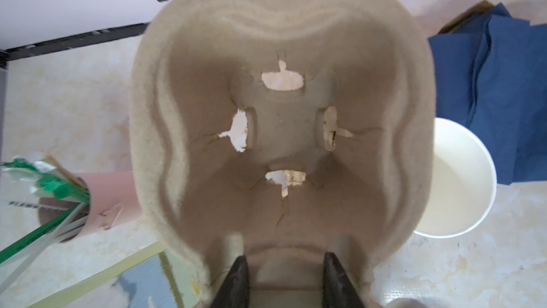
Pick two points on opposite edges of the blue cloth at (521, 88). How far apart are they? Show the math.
Physical size ≈ 20.0 cm
Edges: (514, 19), (531, 180)
Size in the image = √((531 - 514)² + (180 - 19)²) = 162 px
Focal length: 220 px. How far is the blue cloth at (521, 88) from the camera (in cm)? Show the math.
Distance = focal length · physical size / size in the image = 220 · 20.0 / 162 = 27.2 cm
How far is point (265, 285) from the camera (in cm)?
9.0
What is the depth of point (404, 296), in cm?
34.3
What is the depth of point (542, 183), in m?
0.330
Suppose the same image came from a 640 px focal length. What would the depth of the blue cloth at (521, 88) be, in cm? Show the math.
Distance = focal length · physical size / size in the image = 640 · 20.0 / 162 = 79.0 cm
